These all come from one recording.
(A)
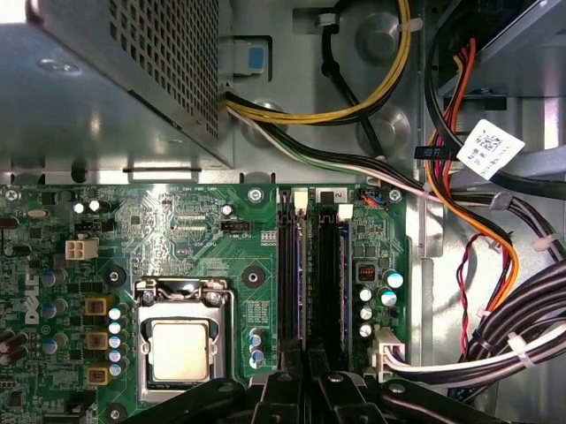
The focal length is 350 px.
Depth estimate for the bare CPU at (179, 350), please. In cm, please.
18.0 centimeters or so.
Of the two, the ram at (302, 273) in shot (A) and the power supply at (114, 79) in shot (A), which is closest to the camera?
The nearer one is the power supply.
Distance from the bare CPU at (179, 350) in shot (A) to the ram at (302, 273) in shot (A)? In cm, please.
Estimated: 7.6 centimeters.
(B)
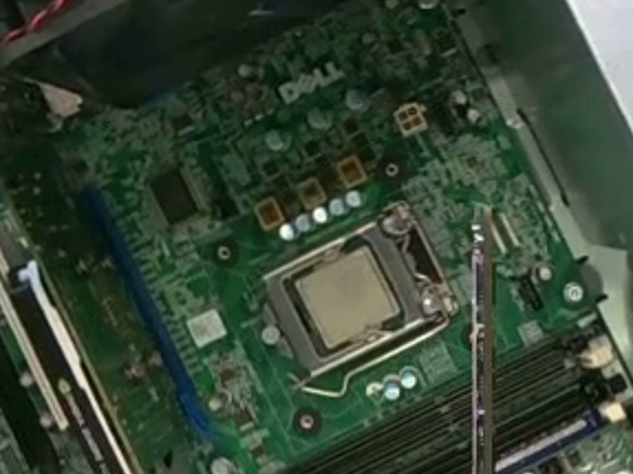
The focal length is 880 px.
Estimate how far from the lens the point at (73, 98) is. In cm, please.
Looks like 33.7 centimeters.
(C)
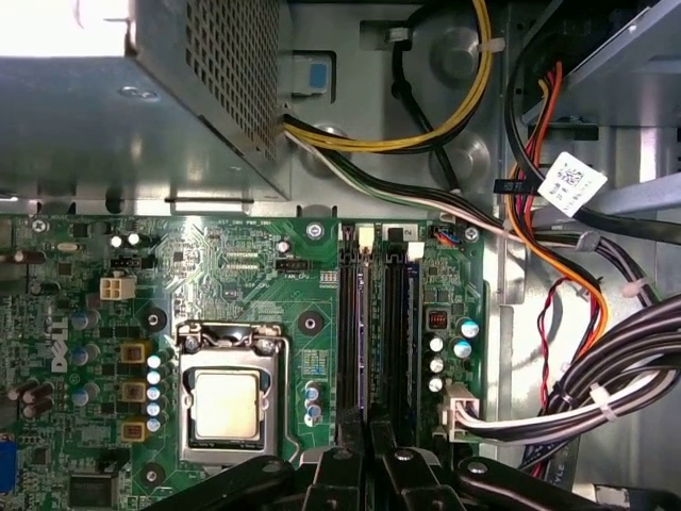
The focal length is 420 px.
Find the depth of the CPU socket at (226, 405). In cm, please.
Estimated at 19.3 centimeters.
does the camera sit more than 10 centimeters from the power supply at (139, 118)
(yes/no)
no
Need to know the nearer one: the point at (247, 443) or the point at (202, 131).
The point at (202, 131) is nearer the lens.
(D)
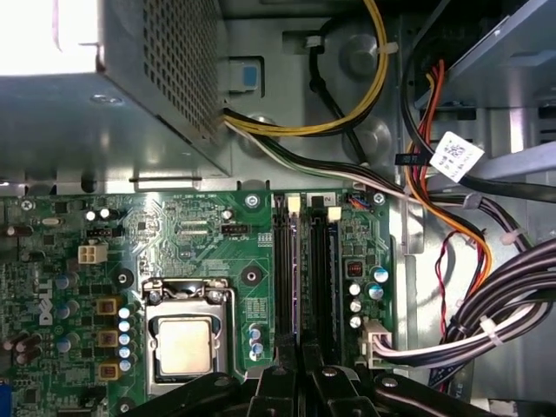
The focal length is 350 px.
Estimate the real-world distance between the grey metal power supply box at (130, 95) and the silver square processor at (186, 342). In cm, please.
Looks like 15.5 centimeters.
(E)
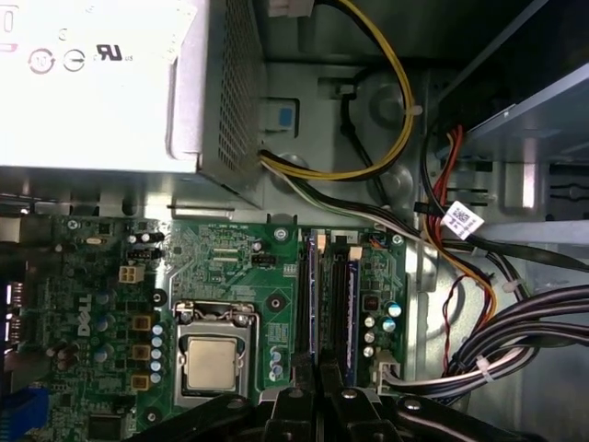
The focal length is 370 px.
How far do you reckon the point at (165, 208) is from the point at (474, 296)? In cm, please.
approx 21.2 centimeters
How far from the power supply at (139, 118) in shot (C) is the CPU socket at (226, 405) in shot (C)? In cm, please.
My estimate is 14.5 centimeters.
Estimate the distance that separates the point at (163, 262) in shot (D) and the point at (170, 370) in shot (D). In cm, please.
I get 6.0 centimeters.
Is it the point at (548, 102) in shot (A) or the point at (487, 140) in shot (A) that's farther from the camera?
The point at (548, 102) in shot (A) sits farther back.
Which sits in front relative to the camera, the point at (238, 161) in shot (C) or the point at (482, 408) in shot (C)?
The point at (238, 161) in shot (C), by the look of it.
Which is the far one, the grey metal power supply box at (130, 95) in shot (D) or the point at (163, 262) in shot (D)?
The point at (163, 262) in shot (D) is farther.
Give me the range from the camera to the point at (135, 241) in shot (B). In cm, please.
Approximately 36.4 centimeters.
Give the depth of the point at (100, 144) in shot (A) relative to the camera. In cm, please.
Its depth is about 12.5 centimeters.
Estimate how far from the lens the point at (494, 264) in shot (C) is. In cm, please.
Around 20.3 centimeters.
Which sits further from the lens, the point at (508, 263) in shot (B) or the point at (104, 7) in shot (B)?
That's the point at (508, 263) in shot (B).
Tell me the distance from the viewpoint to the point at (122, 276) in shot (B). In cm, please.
That's 34.7 centimeters.
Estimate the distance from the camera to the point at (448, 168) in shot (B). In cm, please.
Maybe 34.7 centimeters.
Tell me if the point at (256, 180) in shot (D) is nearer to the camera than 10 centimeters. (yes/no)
no
